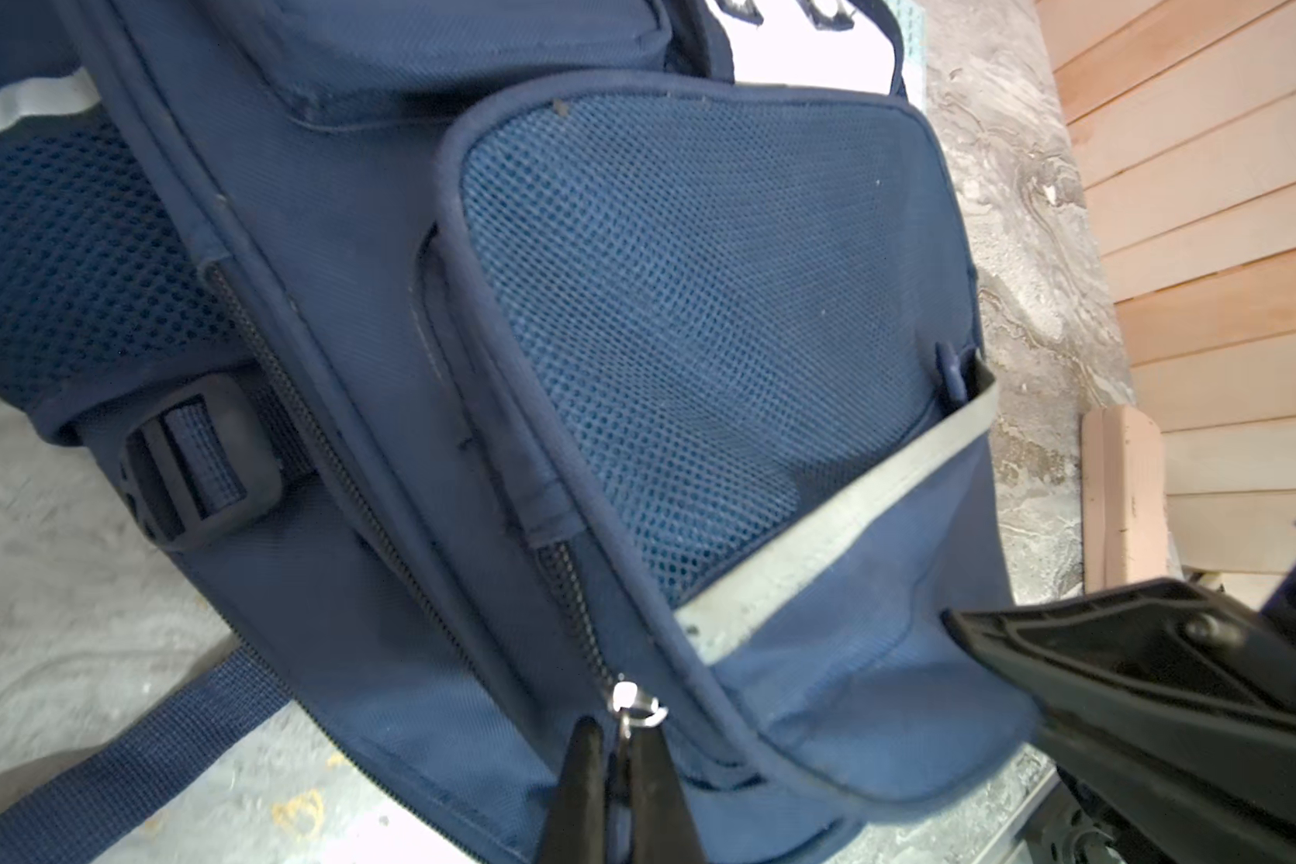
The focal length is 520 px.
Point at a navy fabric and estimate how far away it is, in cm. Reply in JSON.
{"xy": [26, 851], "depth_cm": 14.1}
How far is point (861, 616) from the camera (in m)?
0.106
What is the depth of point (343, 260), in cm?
9.7
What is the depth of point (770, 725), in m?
0.088
